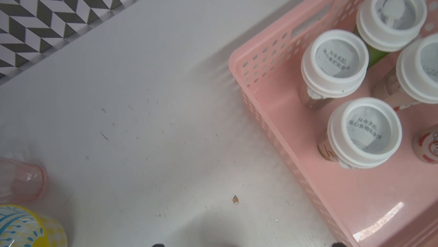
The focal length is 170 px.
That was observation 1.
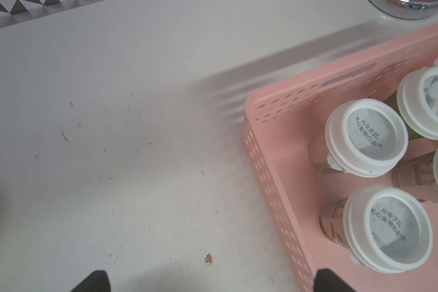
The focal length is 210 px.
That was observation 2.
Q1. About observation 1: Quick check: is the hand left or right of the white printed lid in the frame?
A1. left

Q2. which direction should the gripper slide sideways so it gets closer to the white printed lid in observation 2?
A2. right

